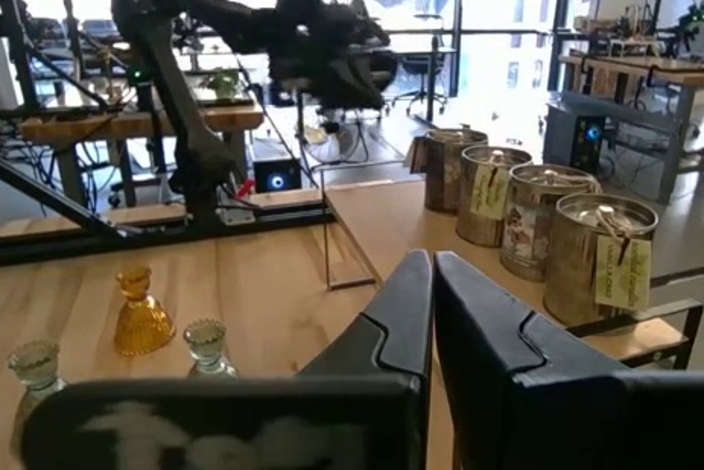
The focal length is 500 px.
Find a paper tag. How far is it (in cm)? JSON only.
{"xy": [621, 285], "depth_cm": 35.1}
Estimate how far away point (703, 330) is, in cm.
199.5
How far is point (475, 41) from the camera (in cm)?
469.0
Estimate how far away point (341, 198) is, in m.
0.64
